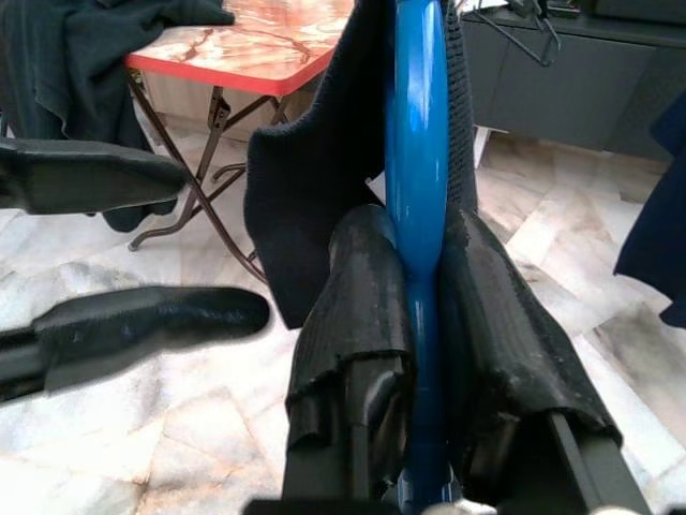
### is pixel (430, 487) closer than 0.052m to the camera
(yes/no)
No

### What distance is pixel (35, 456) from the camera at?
Pixel (35, 456) sits about 87.7cm away.

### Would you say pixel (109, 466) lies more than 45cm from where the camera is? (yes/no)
Yes

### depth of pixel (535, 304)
Depth: 6.4cm.

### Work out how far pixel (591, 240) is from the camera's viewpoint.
134.3cm.

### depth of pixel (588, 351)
Depth: 102.8cm.

